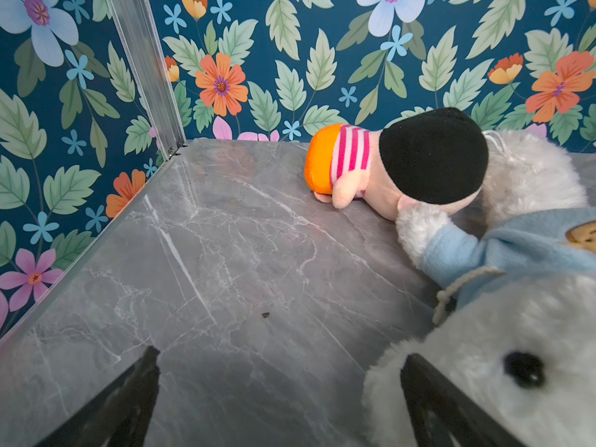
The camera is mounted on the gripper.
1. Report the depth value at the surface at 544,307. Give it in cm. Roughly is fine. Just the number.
9
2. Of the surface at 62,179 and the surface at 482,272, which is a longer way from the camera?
surface at 62,179
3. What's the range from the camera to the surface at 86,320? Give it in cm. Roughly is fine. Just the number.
19
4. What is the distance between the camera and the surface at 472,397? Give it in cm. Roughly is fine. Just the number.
9
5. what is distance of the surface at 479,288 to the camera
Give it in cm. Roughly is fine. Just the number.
15
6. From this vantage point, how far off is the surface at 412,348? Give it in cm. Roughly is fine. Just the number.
13
